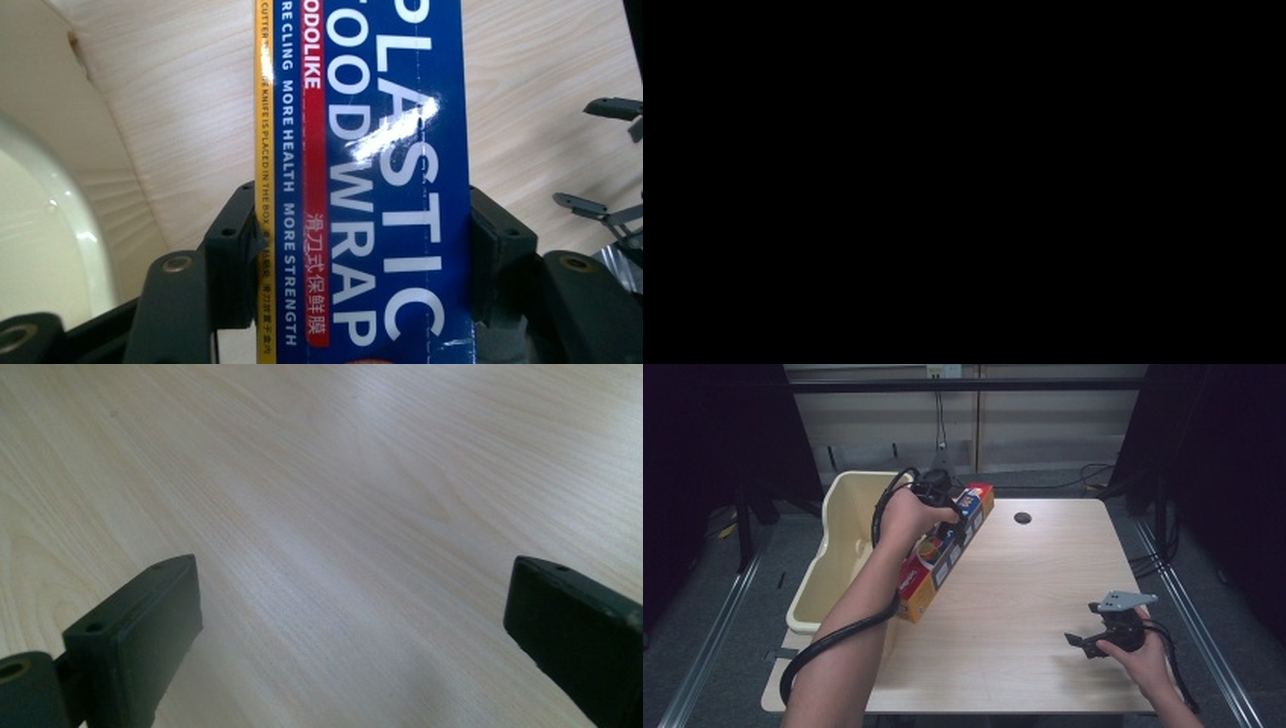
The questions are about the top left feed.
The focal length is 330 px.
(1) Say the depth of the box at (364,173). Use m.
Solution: 0.084
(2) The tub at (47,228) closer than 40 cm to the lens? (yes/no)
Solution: yes
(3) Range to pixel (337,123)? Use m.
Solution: 0.085
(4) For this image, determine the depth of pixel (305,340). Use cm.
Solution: 8.0
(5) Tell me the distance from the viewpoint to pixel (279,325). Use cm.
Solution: 8.0
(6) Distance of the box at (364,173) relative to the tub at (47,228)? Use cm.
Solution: 29.7
